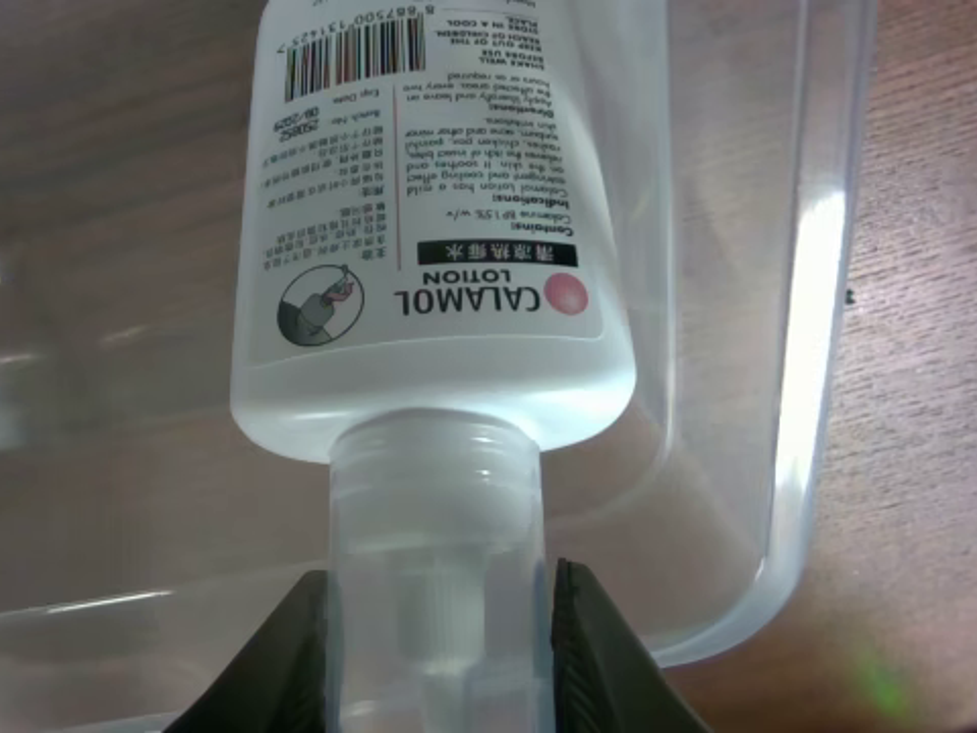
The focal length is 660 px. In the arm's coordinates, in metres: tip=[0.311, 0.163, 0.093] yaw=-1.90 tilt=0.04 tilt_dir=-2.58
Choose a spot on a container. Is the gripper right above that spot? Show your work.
Container: pixel (43, 536)
Going straight down, the gripper lands at: (405, 328)
Offset right in the image ≈ -0.119 m
Offset up in the image ≈ -0.073 m
Image right, in the arm's axes = (cos(yaw), sin(yaw)) = (cos(-1.90), sin(-1.90)) = (-0.323, -0.946)
Image up, in the arm's axes = (-sin(yaw), cos(yaw)) = (0.946, -0.323)
Move = offset right × image right + offset up × image up = -0.119 × (-0.323, -0.946) + (-0.073) × (0.946, -0.323) = (-0.031, 0.136) m
New position = tip + move = (0.311, 0.163) + (-0.031, 0.136) = (0.280, 0.299) m
Length of the move = √((-0.031)² + 0.136²) = 0.139 m
Lined up (within 0.02 m)? 0.139 ≥ 0.02, so no
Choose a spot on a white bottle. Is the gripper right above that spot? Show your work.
White bottle: pixel (432, 355)
Going straight down, the gripper lands at: (405, 328)
Offset right in the image ≈ 0.003 m
Offset up in the image ≈ 0.039 m, ignoring height (the point only appears below the landing spot because of the viewpoint)
Image right, in the arm's axes = (cos(yaw), sin(yaw)) = (cos(-1.90), sin(-1.90)) = (-0.323, -0.946)
Image up, in the arm's axes = (-sin(yaw), cos(yaw)) = (0.946, -0.323)
Move = offset right × image right + offset up × image up = 0.003 × (-0.323, -0.946) + 0.039 × (0.946, -0.323) = (0.036, -0.015) m
New position = tip + move = (0.311, 0.163) + (0.036, -0.015) = (0.347, 0.148) m
Length of the move = √(0.036² + (-0.015)²) = 0.039 m
Lined up (within 0.02 m)? 0.039 ≥ 0.02, so no
